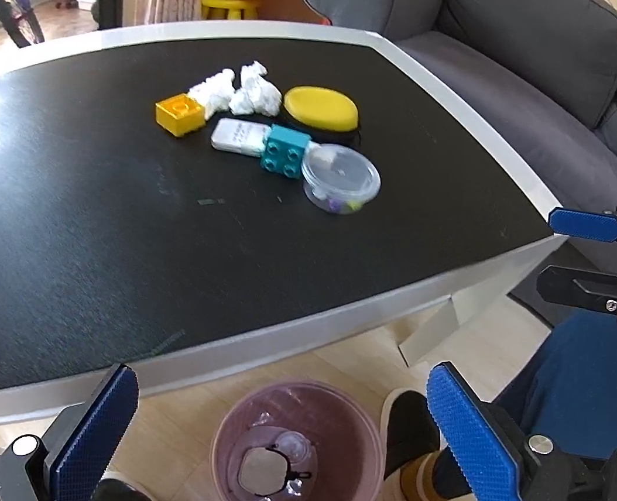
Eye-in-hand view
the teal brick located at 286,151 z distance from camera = 26.5 cm
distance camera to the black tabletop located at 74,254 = 19.4 cm
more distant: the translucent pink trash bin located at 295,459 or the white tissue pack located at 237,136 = the translucent pink trash bin
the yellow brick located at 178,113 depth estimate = 27.4 cm
